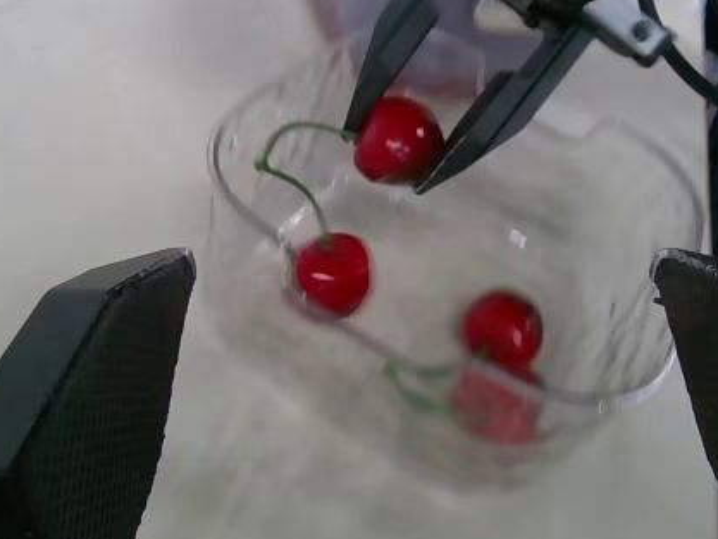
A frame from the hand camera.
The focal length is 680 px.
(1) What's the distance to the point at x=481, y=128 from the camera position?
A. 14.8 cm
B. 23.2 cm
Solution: B
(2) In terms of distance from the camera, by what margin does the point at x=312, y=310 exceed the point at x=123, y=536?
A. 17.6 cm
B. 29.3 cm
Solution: A
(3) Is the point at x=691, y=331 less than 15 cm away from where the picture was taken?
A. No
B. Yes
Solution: B
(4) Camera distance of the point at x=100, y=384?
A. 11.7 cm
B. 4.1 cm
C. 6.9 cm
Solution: C
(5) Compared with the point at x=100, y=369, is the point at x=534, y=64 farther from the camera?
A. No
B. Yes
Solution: B
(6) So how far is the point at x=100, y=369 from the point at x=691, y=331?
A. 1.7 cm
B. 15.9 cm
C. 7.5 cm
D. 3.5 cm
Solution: C
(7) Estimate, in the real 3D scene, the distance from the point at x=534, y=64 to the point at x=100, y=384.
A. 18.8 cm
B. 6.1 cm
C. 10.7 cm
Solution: A
